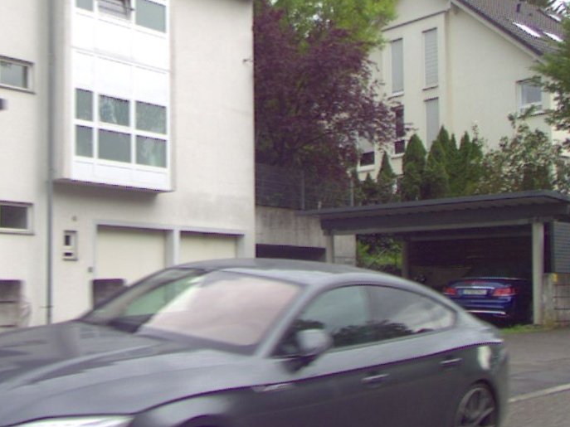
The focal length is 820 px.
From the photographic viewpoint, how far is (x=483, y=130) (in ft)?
92.2

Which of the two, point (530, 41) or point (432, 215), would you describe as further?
point (530, 41)

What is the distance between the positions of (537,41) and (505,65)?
66.3 inches

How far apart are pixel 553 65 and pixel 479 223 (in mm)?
8908

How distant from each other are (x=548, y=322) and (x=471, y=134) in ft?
51.4

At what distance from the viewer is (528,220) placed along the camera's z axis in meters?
18.9

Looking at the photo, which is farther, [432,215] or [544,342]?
[432,215]

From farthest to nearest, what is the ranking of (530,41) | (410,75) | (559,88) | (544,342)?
(410,75) > (530,41) > (559,88) > (544,342)

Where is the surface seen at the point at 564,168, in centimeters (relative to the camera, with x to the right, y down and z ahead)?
(817, -120, 2657)

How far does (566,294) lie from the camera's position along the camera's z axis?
57.5 feet

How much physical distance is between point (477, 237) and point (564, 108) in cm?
565

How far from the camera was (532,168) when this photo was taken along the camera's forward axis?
90.4ft

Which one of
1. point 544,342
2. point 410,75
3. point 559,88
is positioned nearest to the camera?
point 544,342

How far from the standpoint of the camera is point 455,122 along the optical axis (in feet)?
115

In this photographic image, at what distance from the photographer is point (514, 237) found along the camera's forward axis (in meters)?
23.7

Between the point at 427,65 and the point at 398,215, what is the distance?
18.1 meters

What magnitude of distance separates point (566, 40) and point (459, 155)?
6723mm

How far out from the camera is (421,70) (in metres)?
36.0

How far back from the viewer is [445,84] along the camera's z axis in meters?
35.2

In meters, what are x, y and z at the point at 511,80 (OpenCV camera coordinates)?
(8.46, -4.70, 33.54)

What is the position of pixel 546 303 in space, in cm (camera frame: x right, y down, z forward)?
(535, 180, 1840)

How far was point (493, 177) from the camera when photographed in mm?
29835

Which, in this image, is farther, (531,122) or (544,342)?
(531,122)
